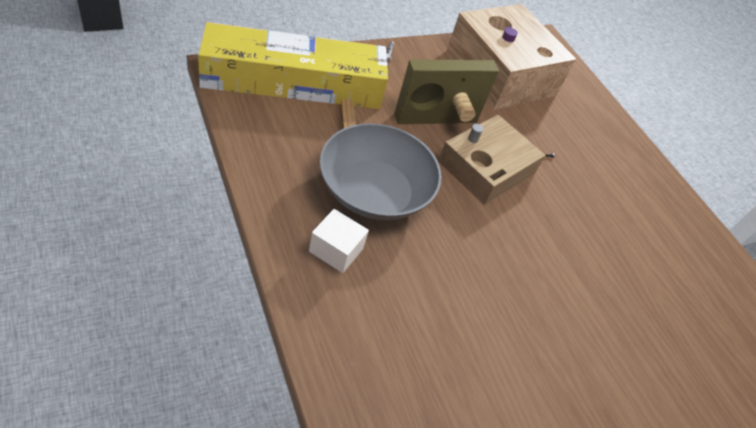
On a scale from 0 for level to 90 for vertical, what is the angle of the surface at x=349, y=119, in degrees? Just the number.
0

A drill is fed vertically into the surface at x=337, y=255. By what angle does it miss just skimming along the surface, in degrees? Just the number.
0

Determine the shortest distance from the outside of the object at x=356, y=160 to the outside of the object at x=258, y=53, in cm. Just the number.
8.3

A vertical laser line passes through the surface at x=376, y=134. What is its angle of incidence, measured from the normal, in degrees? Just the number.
64

